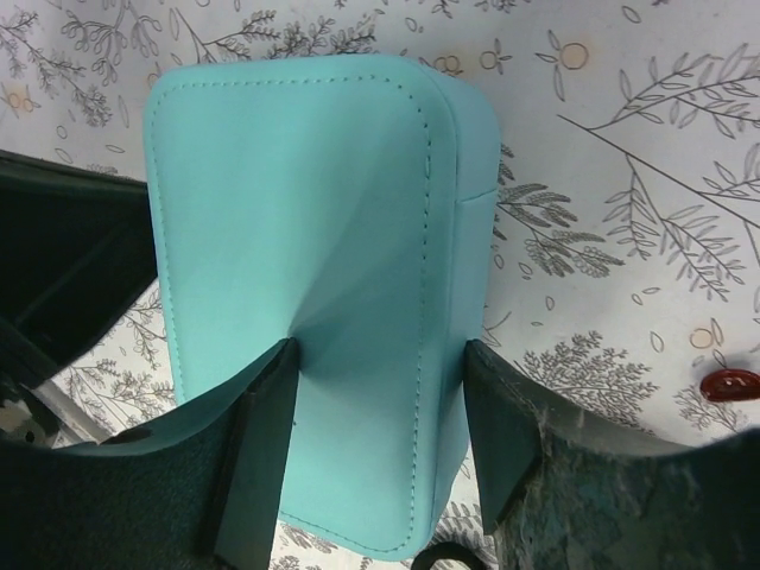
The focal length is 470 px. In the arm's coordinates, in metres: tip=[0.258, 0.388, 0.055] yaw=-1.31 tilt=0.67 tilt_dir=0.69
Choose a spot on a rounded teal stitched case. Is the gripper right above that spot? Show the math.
Rounded teal stitched case: pixel (323, 187)
Going straight down, the gripper lands at: (381, 348)
Offset right in the image ≈ -0.012 m
Offset up in the image ≈ 0.051 m
Image right, in the arm's axes = (cos(yaw), sin(yaw)) = (cos(-1.31), sin(-1.31)) = (0.258, -0.966)
Image up, in the arm's axes = (-sin(yaw), cos(yaw)) = (0.966, 0.258)
Move = offset right * image right + offset up * image up = -0.012 * (0.258, -0.966) + 0.051 * (0.966, 0.258) = (0.046, 0.025) m
New position = tip + move = (0.258, 0.388) + (0.046, 0.025) = (0.304, 0.413) m
Length of the move = sqrt(0.046^2 + 0.025^2) = 0.052 m
Lined up (within 0.02 m)? 0.052 >= 0.02, so no
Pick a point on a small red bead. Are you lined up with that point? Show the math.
Small red bead: pixel (732, 385)
Going straight down, the gripper lands at: (381, 348)
Offset right in the image ≈ 0.113 m
Offset up in the image ≈ -0.017 m
Image right, in the arm's axes = (cos(yaw), sin(yaw)) = (cos(-1.31), sin(-1.31)) = (0.258, -0.966)
Image up, in the arm's axes = (-sin(yaw), cos(yaw)) = (0.966, 0.258)
Move = offset right * image right + offset up * image up = 0.113 * (0.258, -0.966) + (-0.017) * (0.966, 0.258) = (0.013, -0.114) m
New position = tip + move = (0.258, 0.388) + (0.013, -0.114) = (0.271, 0.274) m
Length of the move = sqrt(0.013^2 + (-0.114)^2) = 0.115 m
Lined up (within 0.02 m)? 0.115 >= 0.02, so no
